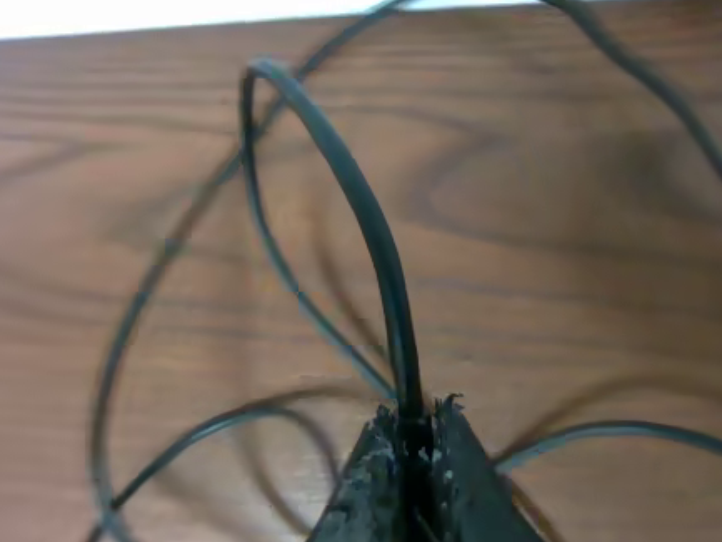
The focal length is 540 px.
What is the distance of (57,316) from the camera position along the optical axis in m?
0.263

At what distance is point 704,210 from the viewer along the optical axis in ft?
0.666

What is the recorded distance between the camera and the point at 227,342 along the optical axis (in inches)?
9.46

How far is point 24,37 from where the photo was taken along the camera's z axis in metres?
0.305

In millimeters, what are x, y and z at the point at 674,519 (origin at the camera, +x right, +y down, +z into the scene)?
(113, 89, 185)

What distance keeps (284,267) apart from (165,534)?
4.76 inches

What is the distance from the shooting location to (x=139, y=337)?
25.1 cm

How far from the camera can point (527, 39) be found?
235 mm

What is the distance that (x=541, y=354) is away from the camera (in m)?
0.208

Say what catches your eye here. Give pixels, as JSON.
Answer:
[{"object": "black cable", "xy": [371, 222]}]

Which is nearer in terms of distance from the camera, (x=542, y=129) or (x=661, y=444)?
(x=661, y=444)

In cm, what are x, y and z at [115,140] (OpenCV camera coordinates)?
(-12.1, -6.5, 27.6)

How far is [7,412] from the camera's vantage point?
259 millimetres

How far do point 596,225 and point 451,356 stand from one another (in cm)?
7.9

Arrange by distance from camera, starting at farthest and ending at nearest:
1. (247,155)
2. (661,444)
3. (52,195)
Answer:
1. (52,195)
2. (247,155)
3. (661,444)

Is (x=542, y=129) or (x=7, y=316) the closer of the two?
(x=542, y=129)

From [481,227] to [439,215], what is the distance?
0.060 feet

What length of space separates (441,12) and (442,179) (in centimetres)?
8.2
